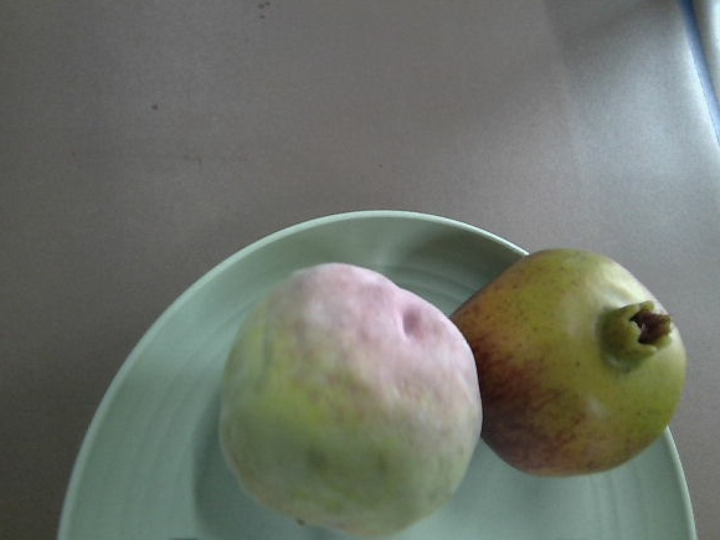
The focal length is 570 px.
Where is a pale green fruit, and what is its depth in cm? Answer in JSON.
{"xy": [351, 416], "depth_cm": 14.2}
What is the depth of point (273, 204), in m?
0.237
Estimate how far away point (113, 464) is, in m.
0.172
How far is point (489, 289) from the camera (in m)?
0.202
